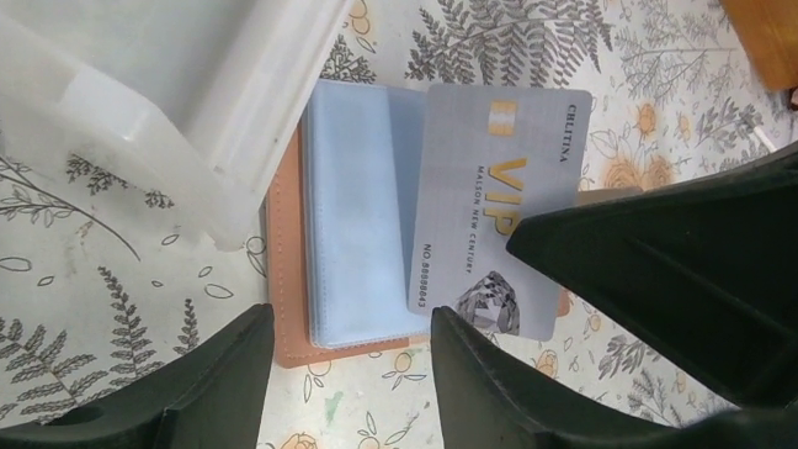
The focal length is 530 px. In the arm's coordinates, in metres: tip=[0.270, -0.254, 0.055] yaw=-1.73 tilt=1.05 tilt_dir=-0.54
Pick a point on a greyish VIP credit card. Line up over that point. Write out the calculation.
Greyish VIP credit card: at (505, 133)
Going straight down, the gripper lands at: (288, 309)
Gap right in the picture ≈ 0.055 m
Gap up in the picture ≈ 0.060 m
Picture right, in the arm's axes = (cos(yaw), sin(yaw)) = (cos(-1.73), sin(-1.73)) = (-0.159, -0.987)
Picture up, in the arm's axes = (-sin(yaw), cos(yaw)) = (0.987, -0.159)
Move = gap right · picture right + gap up · picture up = 0.055 · (-0.159, -0.987) + 0.060 · (0.987, -0.159) = (0.050, -0.064) m
Target = tip + move = (0.270, -0.254) + (0.050, -0.064) = (0.320, -0.318) m
Distance to move = √(0.050² + (-0.064)²) = 0.081 m
Lined up before moving (within 0.02 m)? 0.081 ≥ 0.02, so no
